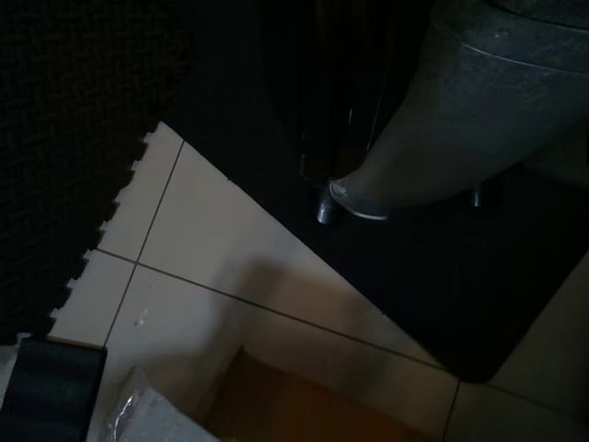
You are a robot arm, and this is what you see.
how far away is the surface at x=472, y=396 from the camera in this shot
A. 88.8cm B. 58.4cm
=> B
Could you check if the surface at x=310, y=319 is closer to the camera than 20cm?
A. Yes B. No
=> B
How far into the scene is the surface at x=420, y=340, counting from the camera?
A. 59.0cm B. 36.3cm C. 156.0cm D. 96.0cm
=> A
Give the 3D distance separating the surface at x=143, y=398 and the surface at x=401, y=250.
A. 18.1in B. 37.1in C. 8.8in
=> A
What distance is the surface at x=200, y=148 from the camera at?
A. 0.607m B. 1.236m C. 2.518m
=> A
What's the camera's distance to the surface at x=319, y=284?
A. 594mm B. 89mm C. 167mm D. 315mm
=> A
